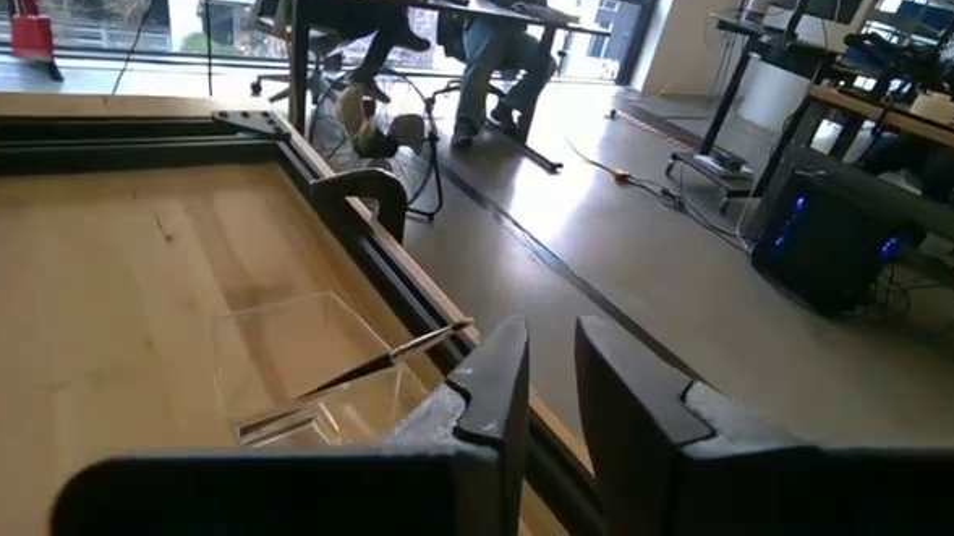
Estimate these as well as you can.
Relative to the gripper's current aim, how far over and up or down is the container at (289,350)? Use a full sentence.

You point straight at the container at (289,350) after moving 14.3 centimetres left and 11.4 centimetres down.

find the forward offset of the container at (289,350) from the fingertips along the approach axis
Use a full sentence.

Counting only the direction the gripper points, the container at (289,350) is ahead of the jaw tips by 17.7 centimetres.

